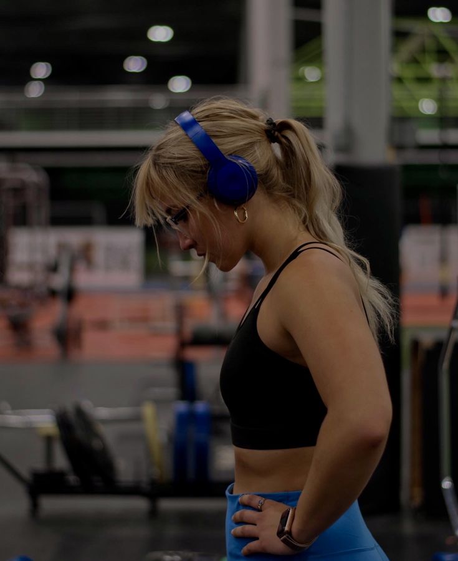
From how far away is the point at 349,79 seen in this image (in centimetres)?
370

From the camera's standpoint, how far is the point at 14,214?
43.8 ft

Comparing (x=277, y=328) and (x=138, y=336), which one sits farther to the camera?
(x=138, y=336)

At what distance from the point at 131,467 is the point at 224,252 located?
3.59 metres

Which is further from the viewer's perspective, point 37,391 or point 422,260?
point 422,260

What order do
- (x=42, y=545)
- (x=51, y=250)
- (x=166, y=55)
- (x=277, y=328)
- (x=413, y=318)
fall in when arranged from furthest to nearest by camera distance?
(x=166, y=55), (x=51, y=250), (x=413, y=318), (x=42, y=545), (x=277, y=328)

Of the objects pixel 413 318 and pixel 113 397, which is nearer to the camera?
pixel 113 397

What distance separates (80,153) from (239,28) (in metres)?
5.49

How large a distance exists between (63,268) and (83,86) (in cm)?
1703

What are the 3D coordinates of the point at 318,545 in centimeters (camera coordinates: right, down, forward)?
(12, 37, 105)

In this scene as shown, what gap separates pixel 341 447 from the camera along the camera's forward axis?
3.02 feet

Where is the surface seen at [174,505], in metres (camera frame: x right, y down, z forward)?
(-0.29, 1.18, 3.95)

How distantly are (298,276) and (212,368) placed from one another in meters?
6.99

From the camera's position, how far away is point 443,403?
2.93 meters

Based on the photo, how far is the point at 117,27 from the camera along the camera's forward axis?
61.1 feet

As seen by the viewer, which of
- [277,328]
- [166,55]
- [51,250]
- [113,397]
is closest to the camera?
[277,328]

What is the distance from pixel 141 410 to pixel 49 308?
9338 millimetres

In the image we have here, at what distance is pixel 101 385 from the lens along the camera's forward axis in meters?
6.95

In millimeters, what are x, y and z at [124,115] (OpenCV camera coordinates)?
(-2389, -3762, 17141)

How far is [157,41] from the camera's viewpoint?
66.0 feet

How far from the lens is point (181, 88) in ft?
80.2

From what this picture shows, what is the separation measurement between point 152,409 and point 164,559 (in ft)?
4.80

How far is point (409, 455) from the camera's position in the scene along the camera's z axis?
3.74m
